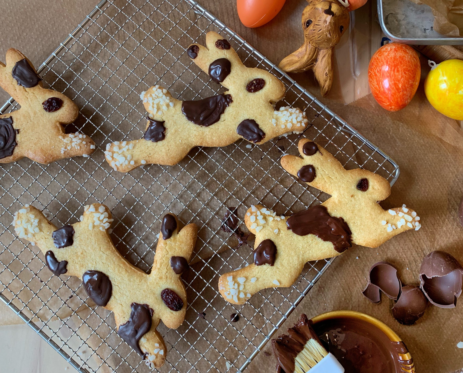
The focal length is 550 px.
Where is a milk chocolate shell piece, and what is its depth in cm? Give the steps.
Location: (383, 282)
Edge pixels: (375, 302), (389, 263)
Apparent span = √((389 - 375)² + (302 - 263)²) = 41 px
Physical span ≈ 3.7 cm
Distance from the camera = focal length × physical span / apparent span = 550 × 3.7 / 41 = 49.6 cm
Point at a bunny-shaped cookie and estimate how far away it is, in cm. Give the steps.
Location: (316, 223)
Edge pixels: (218, 286), (386, 180)
Apparent span = √((386 - 218)² + (286 - 180)²) = 199 px
Physical span ≈ 16.4 cm
Distance from the camera = focal length × physical span / apparent span = 550 × 16.4 / 199 = 45.3 cm
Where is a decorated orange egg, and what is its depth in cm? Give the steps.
Location: (394, 75)
Edge pixels: (390, 111), (397, 43)
Apparent span = √((397 - 390)² + (111 - 43)²) = 68 px
Physical span ≈ 5.8 cm
Distance from the camera = focal length × physical span / apparent span = 550 × 5.8 / 68 = 46.9 cm
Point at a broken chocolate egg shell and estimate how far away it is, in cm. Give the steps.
Location: (409, 305)
Edge pixels: (401, 323), (418, 286)
Apparent span = √((418 - 401)² + (323 - 286)²) = 41 px
Physical span ≈ 3.5 cm
Distance from the camera = focal length × physical span / apparent span = 550 × 3.5 / 41 = 47.0 cm
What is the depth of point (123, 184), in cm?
48.3
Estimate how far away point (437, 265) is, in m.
0.461
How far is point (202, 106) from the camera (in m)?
0.469
